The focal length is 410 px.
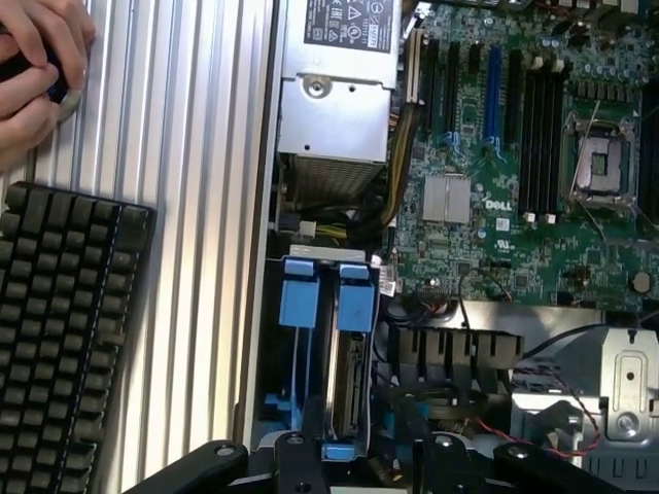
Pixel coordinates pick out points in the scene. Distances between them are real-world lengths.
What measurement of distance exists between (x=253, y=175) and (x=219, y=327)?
0.491 feet

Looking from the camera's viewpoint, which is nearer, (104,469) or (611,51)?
(104,469)

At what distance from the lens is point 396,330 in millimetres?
306

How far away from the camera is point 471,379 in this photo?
0.299 m

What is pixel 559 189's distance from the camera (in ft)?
1.272

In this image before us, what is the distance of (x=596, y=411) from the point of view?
30.4cm

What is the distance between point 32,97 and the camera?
335 mm

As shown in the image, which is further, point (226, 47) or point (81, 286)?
point (226, 47)

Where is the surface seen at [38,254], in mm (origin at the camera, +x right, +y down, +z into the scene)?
(-247, 2, 341)

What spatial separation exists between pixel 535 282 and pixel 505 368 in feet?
0.391

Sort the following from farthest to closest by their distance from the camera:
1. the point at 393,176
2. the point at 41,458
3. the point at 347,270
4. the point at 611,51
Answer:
the point at 611,51, the point at 41,458, the point at 393,176, the point at 347,270

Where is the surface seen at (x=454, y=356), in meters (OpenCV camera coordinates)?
(0.094, 0.078, 0.301)

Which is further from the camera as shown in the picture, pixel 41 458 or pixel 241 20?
pixel 241 20

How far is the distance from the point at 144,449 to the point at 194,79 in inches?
13.99

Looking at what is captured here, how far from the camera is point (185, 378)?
382 millimetres

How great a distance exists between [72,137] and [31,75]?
0.201 feet

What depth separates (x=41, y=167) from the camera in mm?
372

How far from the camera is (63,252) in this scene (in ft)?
1.120

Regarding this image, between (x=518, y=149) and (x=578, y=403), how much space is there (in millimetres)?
229

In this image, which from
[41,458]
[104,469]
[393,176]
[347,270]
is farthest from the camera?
[104,469]

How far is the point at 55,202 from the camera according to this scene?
0.341 metres

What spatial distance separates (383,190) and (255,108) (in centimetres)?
15.1

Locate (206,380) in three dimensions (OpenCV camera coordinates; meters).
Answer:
(-0.116, 0.122, 0.384)
